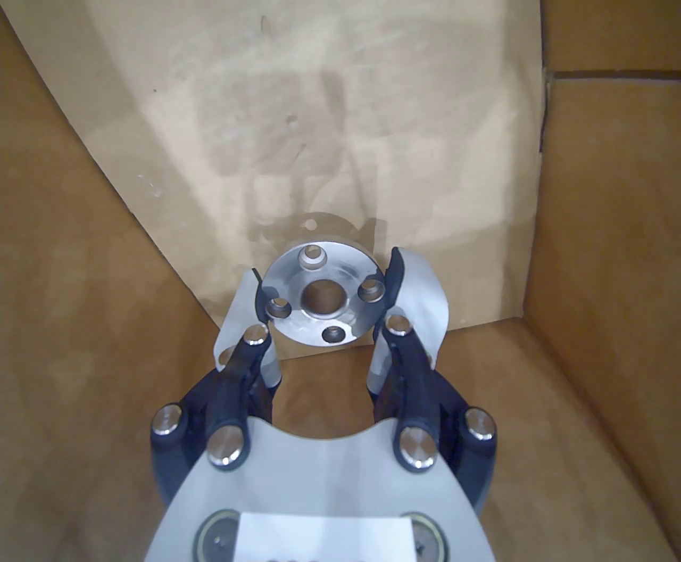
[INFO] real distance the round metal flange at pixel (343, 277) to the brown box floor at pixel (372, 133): 7 cm.
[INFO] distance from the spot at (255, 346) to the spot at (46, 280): 9 cm.
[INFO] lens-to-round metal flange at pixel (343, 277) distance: 11 cm.
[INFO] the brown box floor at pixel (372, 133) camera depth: 11 cm.
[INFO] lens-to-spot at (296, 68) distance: 10 cm.
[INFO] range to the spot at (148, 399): 12 cm.
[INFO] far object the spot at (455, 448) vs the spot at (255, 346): The spot at (255, 346).
